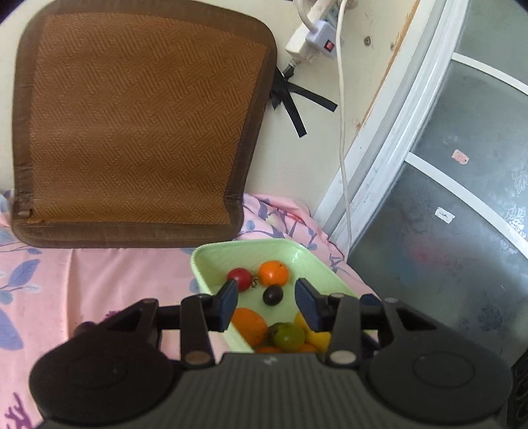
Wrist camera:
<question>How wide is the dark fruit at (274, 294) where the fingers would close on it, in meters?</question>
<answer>0.024 meters</answer>
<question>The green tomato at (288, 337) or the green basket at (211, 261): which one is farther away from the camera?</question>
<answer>the green basket</answer>
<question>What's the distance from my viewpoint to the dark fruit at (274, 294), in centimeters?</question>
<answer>27.8 centimeters</answer>
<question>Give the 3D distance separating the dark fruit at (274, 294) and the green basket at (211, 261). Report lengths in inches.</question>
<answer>3.2 inches</answer>
